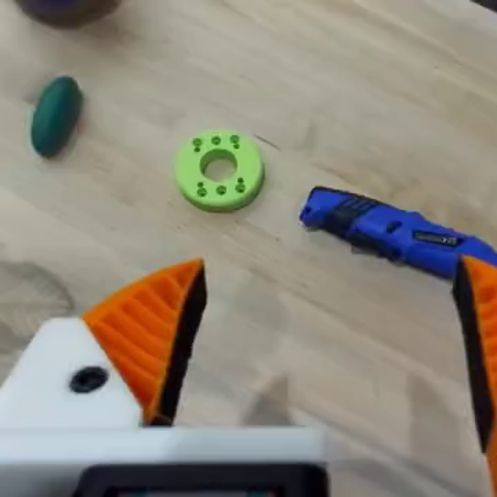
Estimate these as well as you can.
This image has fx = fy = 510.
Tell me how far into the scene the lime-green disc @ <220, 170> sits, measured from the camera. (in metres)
approx. 0.530 metres
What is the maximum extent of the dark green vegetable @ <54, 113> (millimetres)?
approx. 89 millimetres
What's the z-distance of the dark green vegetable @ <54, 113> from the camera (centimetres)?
approx. 51.1 centimetres
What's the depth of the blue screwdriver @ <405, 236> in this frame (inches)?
approx. 18.9 inches
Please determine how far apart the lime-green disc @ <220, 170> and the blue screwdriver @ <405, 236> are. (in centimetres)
approx. 20.4 centimetres
